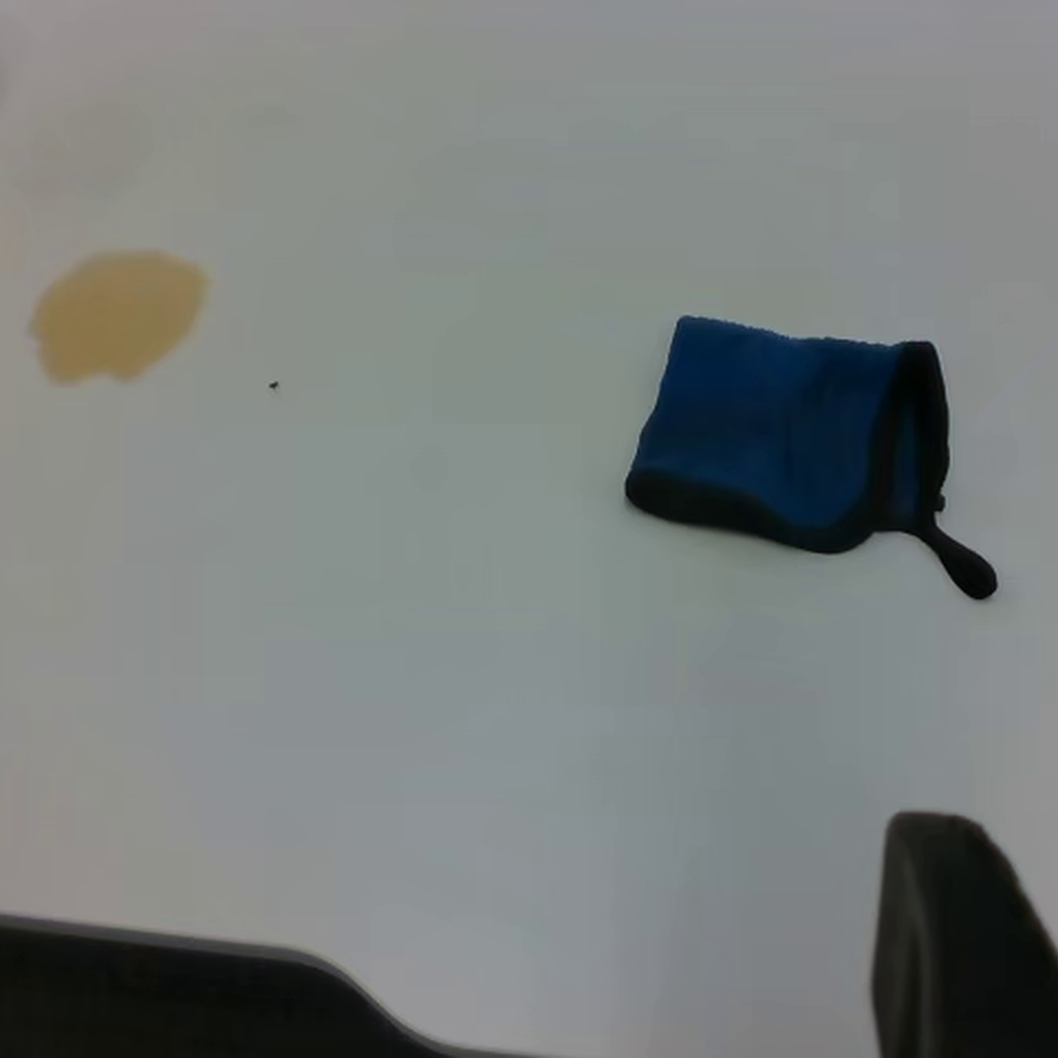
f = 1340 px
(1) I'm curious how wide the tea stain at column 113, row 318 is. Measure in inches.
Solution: Approx. 2.9 in.
